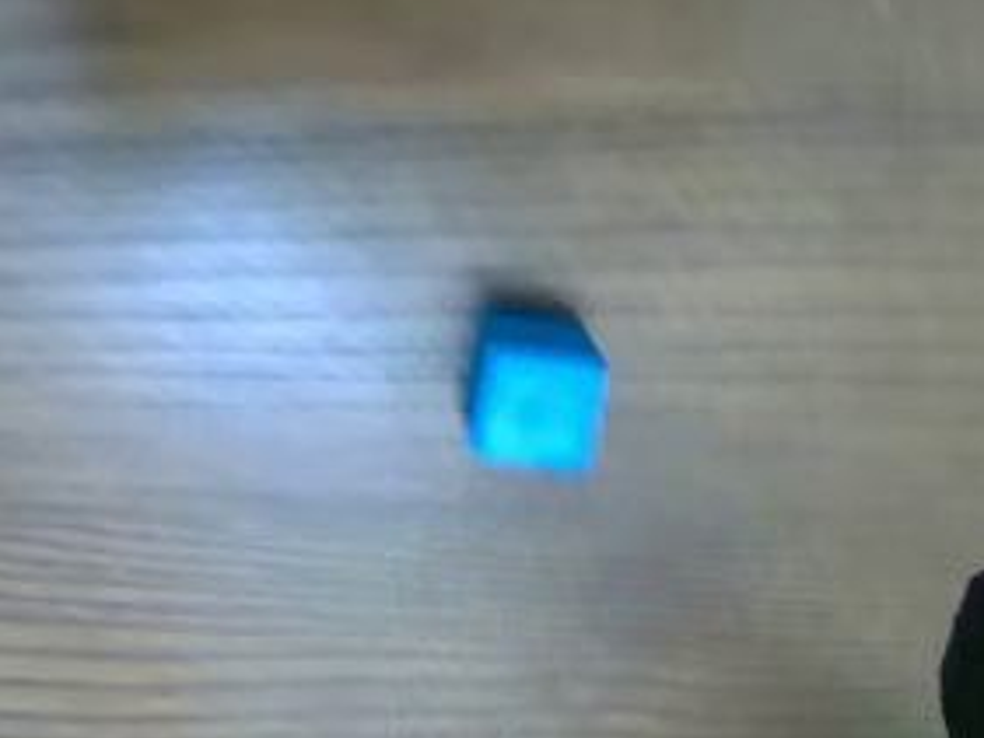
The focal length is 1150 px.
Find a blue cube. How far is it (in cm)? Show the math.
Location: (537, 365)
Opposite edges: (528, 472), (545, 312)
Span in the image = √((545 − 528)² + (472 − 312)²) = 161 px
Real span ≈ 3.7 cm
Depth = focal length × real span / span in the image = 1150 × 3.7 / 161 = 26.4 cm
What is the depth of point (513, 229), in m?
0.258
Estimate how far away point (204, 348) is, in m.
0.263
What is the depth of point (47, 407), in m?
0.265
